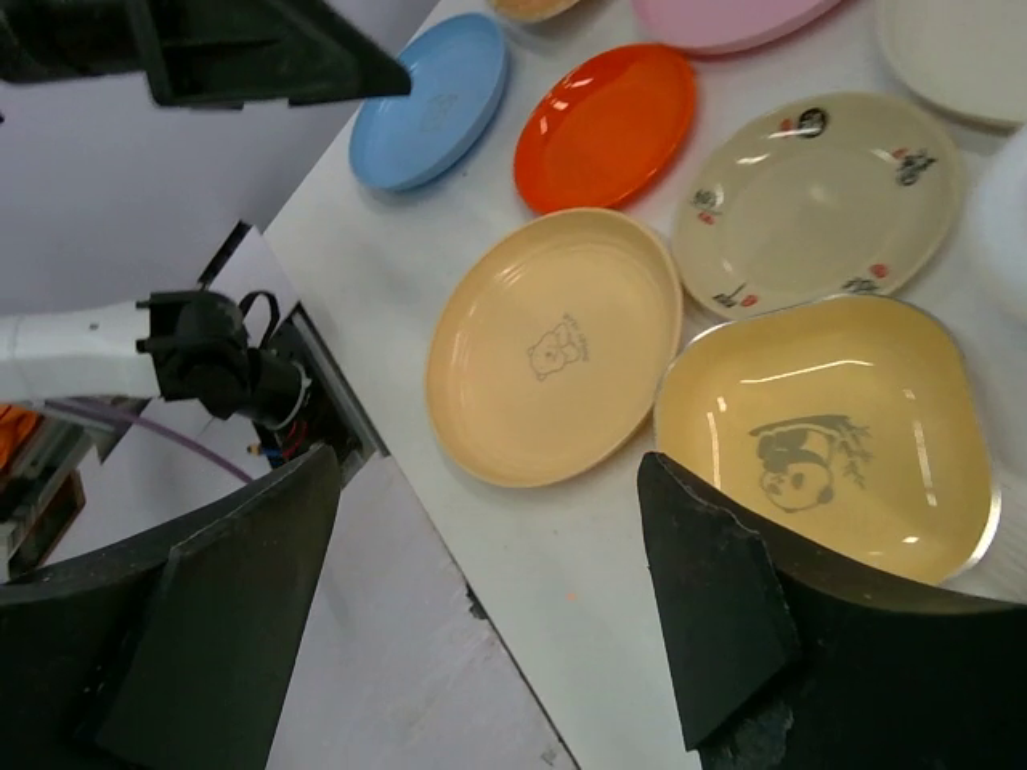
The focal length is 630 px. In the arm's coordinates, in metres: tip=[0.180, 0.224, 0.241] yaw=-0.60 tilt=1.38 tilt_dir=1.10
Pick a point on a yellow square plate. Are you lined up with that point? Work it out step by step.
Yellow square plate: pixel (827, 433)
Where the gripper would land if it went straight down: (751, 591)
Offset right in the image ~ 0.050 m
Offset up in the image ~ 0.073 m
Image right, in the arm's axes = (cos(yaw), sin(yaw)) = (cos(-0.60), sin(-0.60)) = (0.825, -0.565)
Image up, in the arm's axes = (-sin(yaw), cos(yaw)) = (0.565, 0.825)
Move = offset right * image right + offset up * image up = 0.050 * (0.825, -0.565) + 0.073 * (0.565, 0.825) = (0.082, 0.032) m
Goal = tip + move = (0.180, 0.224) + (0.082, 0.032) = (0.262, 0.256) m
Length of the move = sqrt(0.082**2 + 0.032**2) = 0.088 m
Lined up (within 0.02 m)? 0.088 >= 0.02, so no
